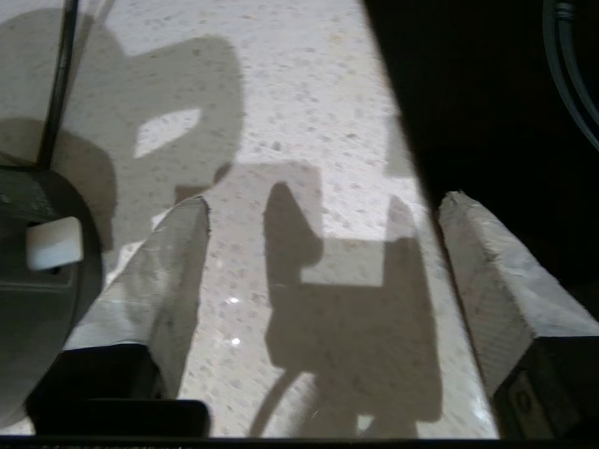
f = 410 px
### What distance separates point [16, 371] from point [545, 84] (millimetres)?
243 millimetres

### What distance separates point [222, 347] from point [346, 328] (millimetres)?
54 millimetres

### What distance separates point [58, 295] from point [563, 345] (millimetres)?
179 millimetres

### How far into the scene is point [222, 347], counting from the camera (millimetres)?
173 millimetres

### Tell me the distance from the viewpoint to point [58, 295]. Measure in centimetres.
17.0 centimetres

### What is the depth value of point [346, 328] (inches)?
6.5 inches

